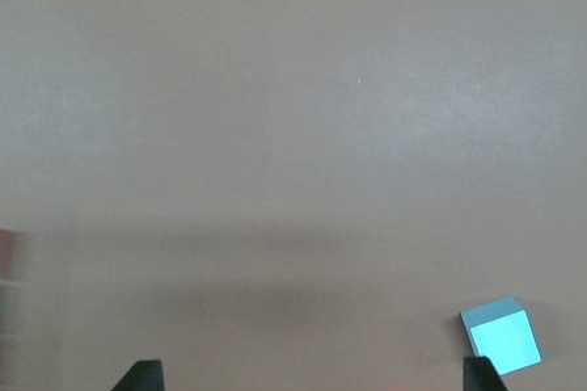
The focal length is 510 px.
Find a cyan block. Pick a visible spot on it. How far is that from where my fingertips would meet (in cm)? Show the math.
Where the fingertips would meet: at (315, 364), depth ≈ 16.4 cm
Cyan block: at (498, 328), depth ≈ 53.6 cm
Forward = object depth − fingertip depth = 53.6 − 16.4 = 37.2 cm
Right of the fingertips ≈ 16.9 cm
Down from the fingertips ≈ 9.8 cm
Total distance = √(forward² + right² + down²) = √(37.2² + 16.9² + 9.8²) = 42.0 cm
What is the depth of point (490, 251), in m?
0.588
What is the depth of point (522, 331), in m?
0.533
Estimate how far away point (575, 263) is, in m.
0.585
